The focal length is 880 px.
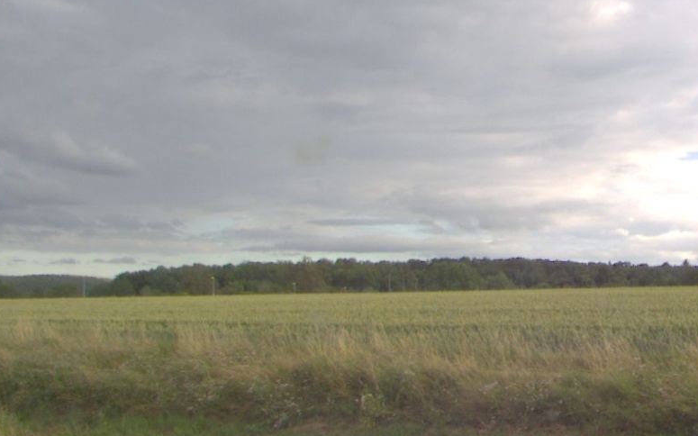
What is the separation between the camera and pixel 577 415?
1042 centimetres

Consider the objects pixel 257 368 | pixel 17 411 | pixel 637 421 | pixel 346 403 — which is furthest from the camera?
pixel 17 411

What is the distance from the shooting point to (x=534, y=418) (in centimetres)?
1081

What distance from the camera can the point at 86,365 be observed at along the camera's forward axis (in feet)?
58.2

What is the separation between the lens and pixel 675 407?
31.6ft

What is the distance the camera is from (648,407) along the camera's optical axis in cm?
985

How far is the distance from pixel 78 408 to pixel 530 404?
9347mm

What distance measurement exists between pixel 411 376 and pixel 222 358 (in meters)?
4.50

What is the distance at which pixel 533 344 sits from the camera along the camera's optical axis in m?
17.2

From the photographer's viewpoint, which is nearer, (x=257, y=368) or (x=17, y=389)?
(x=257, y=368)

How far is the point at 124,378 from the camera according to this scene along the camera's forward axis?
16.6 meters

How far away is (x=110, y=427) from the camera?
15494mm

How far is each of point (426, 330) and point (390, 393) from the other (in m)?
8.40

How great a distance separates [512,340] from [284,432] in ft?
21.5

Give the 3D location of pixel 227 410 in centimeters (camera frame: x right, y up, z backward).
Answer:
(-191, -297, -1455)

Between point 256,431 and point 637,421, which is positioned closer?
point 637,421

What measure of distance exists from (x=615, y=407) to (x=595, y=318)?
10303 millimetres

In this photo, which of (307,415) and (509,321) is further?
(509,321)

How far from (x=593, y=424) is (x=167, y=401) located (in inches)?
313

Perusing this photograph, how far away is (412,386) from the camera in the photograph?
12.4m

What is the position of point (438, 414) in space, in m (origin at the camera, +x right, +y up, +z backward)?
(1.19, -2.54, -11.76)

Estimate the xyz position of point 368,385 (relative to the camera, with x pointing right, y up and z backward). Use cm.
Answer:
(29, -233, -1286)

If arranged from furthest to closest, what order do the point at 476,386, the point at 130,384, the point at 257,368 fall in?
the point at 130,384 > the point at 257,368 > the point at 476,386
